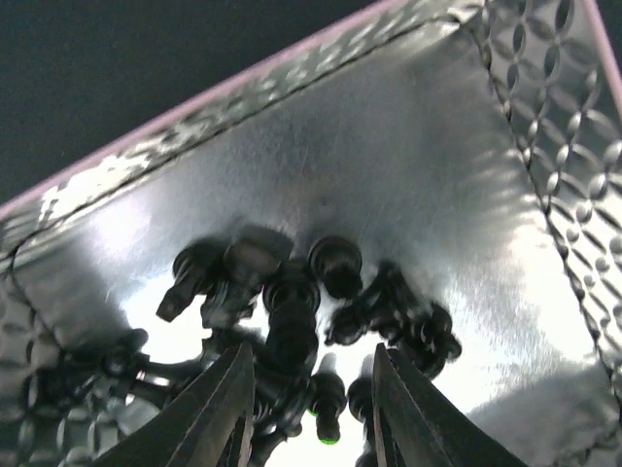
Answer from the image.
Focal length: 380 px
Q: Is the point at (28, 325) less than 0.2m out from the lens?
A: Yes.
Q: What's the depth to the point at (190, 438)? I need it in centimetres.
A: In camera coordinates, the point at (190, 438) has a depth of 5.5cm.
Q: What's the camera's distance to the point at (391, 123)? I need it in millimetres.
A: In camera coordinates, the point at (391, 123) has a depth of 124mm.
